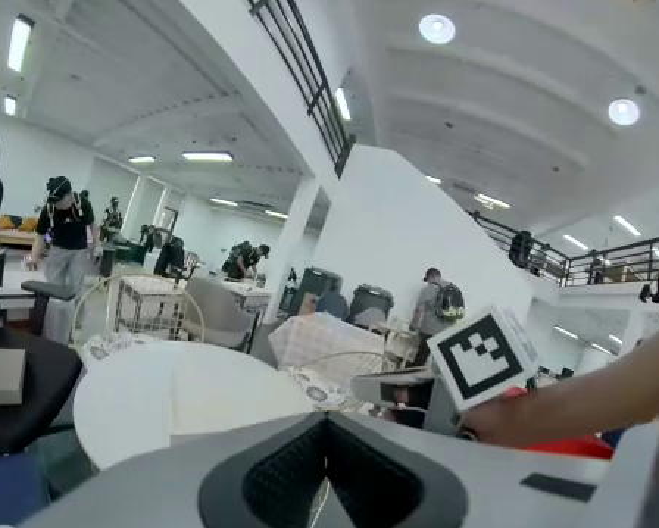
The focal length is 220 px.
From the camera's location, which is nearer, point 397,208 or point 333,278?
point 333,278

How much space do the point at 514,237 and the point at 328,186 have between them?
16.486 feet

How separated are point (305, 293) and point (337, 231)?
1.421 metres

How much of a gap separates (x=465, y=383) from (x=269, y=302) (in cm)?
331.3

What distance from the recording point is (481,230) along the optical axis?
11.560ft

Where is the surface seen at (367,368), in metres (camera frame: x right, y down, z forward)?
(0.224, 0.607, 1.192)

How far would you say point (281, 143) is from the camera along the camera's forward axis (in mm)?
2644

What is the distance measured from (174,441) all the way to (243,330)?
1082mm

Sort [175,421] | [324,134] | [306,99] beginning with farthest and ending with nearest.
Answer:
[324,134] > [306,99] > [175,421]

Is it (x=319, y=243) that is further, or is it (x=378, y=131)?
(x=378, y=131)

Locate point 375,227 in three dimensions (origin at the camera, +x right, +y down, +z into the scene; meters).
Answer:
(0.813, -0.660, 3.928)

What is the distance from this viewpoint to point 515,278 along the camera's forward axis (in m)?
3.258

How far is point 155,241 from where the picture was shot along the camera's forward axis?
193.99 inches

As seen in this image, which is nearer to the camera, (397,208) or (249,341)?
(249,341)

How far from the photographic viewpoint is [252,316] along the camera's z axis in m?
1.224

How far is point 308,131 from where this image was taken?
2701 millimetres

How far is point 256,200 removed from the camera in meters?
5.818

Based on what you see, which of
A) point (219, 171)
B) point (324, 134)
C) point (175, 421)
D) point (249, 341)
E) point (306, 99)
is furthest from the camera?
point (219, 171)

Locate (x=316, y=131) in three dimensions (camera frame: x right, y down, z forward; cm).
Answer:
(-16.1, -179.5, 286.8)

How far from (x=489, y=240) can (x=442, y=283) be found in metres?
1.201

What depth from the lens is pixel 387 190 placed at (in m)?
3.997

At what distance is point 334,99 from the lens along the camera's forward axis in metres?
3.524

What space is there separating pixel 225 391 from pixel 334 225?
3916 mm
